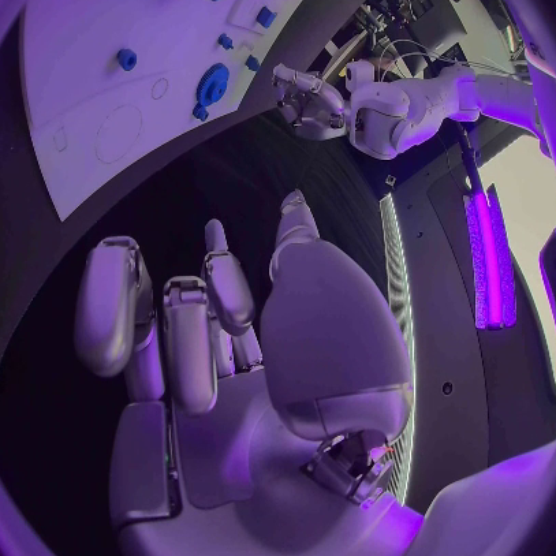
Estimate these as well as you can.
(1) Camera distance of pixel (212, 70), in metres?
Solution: 0.187 metres
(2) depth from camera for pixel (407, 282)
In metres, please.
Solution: 1.461 metres
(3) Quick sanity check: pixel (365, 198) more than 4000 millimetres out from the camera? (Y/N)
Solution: N
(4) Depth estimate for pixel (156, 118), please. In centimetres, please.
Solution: 17.2 centimetres
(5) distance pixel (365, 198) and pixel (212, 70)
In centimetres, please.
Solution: 214.1 centimetres
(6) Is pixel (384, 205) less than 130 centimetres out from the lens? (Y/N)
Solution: N
